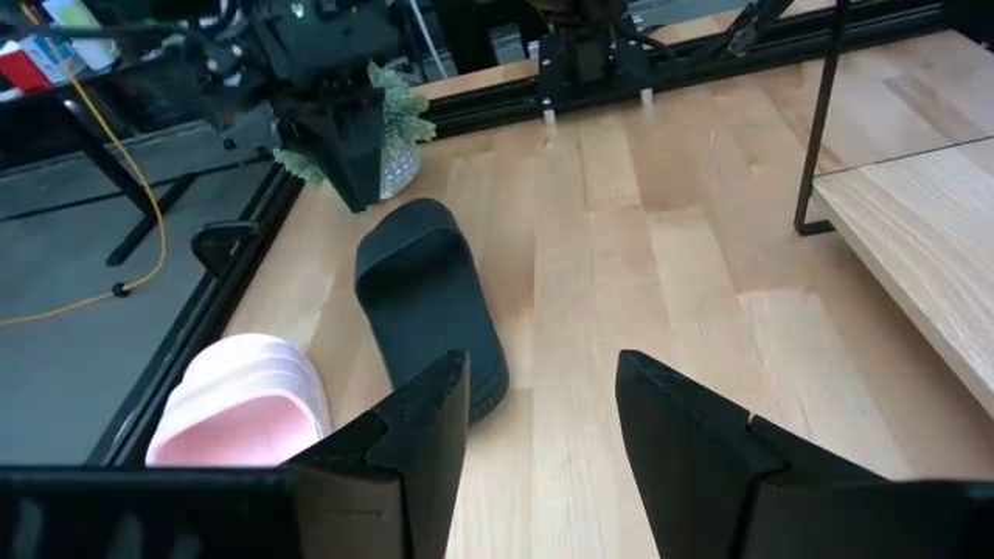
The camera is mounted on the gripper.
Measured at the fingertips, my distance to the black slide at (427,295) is 0.275 m.
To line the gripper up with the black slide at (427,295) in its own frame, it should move 0.066 m left and 0.081 m down.
